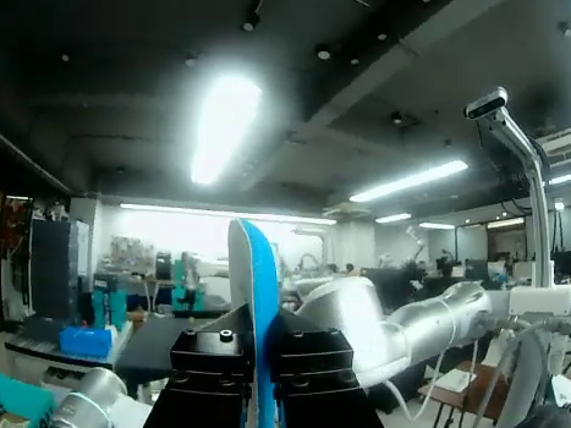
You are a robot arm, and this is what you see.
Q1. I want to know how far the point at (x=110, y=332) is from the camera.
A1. 117.7 centimetres

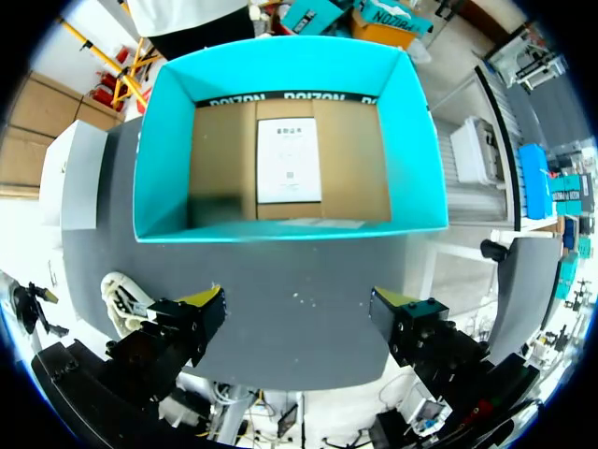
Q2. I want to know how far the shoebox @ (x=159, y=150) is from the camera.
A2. 23.5 centimetres

